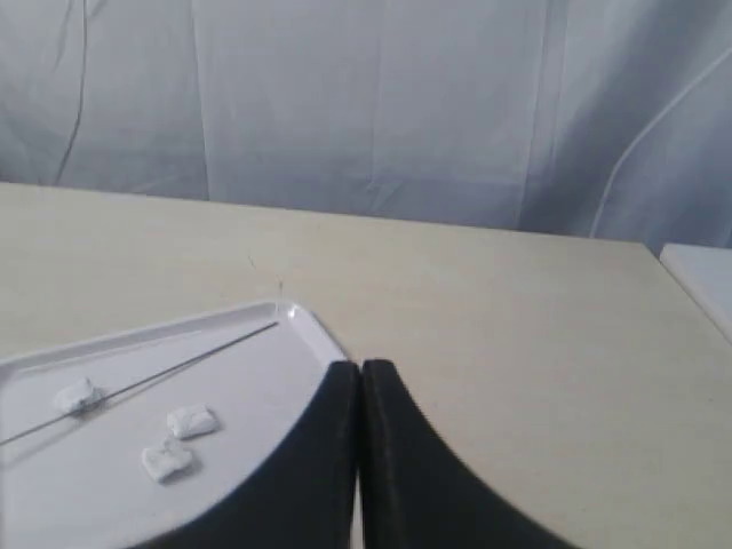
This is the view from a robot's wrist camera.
Say the depth of point (114,93).
A) 81.5cm B) 48.6cm C) 29.0cm
-> A) 81.5cm
What is the depth value of point (62,167)?
A) 576.0cm B) 88.6cm C) 308.6cm D) 165.4cm
-> B) 88.6cm
Which is further into the scene, point (438,276) or point (304,190)?
A) point (304,190) B) point (438,276)
-> A) point (304,190)
How far is point (485,364) away from point (299,445)?
A) 43.7cm B) 16.3cm C) 26.7cm D) 9.9cm
-> A) 43.7cm
I need the actual distance from point (304,190) to point (114,93), not the on-screen one.
A) 146.2cm B) 30.2cm C) 86.4cm D) 51.1cm
-> B) 30.2cm
depth check: point (485,364) beyond point (299,445)?
A) No B) Yes
-> B) Yes
what depth is point (78,177) at
A) 32.6cm B) 89.2cm C) 53.9cm
-> B) 89.2cm
